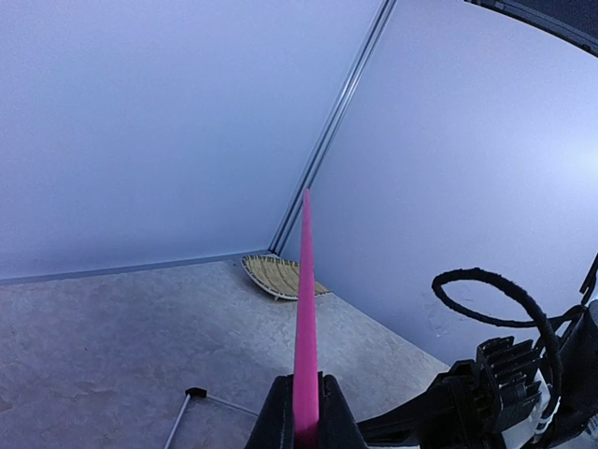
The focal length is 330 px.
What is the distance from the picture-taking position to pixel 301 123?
0.82m

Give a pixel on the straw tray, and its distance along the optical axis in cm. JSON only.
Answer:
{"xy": [276, 274], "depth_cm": 78.2}

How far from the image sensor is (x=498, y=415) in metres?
0.11

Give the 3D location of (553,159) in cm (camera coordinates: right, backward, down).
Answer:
(61.8, -62.9, -16.0)

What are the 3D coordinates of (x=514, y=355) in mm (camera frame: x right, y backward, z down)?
(93, -114, 57)

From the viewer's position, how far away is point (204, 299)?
56.8 cm

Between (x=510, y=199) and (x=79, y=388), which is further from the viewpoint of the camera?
(x=510, y=199)

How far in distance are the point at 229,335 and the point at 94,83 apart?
1.419 ft

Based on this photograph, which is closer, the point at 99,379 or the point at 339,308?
the point at 99,379

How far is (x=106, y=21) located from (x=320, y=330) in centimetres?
65.1

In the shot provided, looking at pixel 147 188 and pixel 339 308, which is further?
pixel 339 308

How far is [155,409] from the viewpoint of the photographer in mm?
306

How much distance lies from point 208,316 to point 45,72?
0.45 m

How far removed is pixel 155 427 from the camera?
283 millimetres

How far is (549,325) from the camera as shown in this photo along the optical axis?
115 millimetres

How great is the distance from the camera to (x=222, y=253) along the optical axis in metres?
0.82

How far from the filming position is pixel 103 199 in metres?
0.47

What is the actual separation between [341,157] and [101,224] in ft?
2.18
